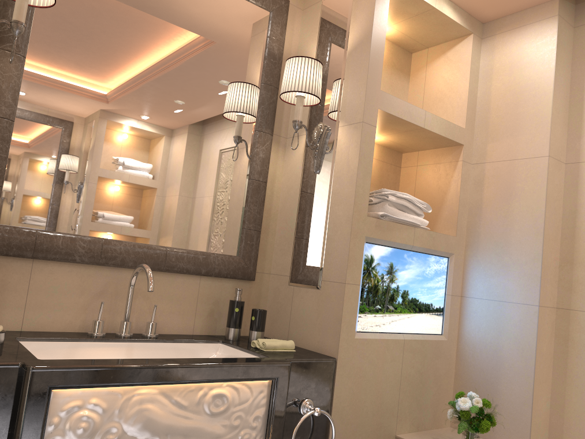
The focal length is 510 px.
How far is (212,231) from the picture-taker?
2.15 m

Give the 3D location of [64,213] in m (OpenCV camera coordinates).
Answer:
(-0.79, -0.02, 1.79)

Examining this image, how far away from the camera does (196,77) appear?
2108 mm

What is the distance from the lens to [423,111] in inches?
89.1

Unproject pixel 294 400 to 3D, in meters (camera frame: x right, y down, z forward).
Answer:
(0.01, 0.63, 1.80)

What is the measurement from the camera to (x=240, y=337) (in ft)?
7.15

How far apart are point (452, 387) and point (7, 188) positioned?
6.61 ft

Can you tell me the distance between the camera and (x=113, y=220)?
74.5 inches

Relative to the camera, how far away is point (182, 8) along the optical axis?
81.5 inches

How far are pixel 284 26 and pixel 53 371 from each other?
176 cm

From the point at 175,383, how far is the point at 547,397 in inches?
62.6

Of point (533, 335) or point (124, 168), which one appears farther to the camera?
point (533, 335)

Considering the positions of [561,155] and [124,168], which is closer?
[124,168]

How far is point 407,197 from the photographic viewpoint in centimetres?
218

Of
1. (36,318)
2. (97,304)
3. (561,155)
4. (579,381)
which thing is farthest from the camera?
(561,155)

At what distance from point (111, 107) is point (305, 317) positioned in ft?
3.65

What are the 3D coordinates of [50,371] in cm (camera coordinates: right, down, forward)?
(-60, 37, 127)

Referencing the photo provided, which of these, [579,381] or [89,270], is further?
[579,381]

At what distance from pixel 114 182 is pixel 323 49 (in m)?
1.09

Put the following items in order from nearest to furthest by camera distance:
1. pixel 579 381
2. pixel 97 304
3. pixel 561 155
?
pixel 97 304
pixel 579 381
pixel 561 155

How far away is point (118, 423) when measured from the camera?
4.60ft

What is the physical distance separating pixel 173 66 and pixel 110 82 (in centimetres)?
27

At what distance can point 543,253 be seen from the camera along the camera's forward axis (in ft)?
7.07
